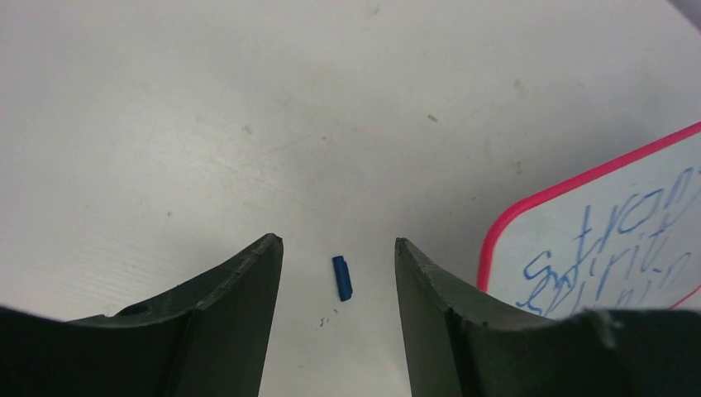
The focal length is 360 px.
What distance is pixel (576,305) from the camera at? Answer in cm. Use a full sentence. Along the camera's viewing axis, pixel (576,305) is 30.7 cm out.
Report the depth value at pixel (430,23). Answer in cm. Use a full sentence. Pixel (430,23) has a depth from the camera of 38.6 cm.
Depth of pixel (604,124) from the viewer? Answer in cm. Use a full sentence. The estimated depth of pixel (604,124) from the camera is 47.1 cm.
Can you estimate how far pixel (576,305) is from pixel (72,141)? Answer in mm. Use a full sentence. Between pixel (72,141) and pixel (576,305), the distance is 438 mm.
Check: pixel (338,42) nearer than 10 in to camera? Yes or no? No
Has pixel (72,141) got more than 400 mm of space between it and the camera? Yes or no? No
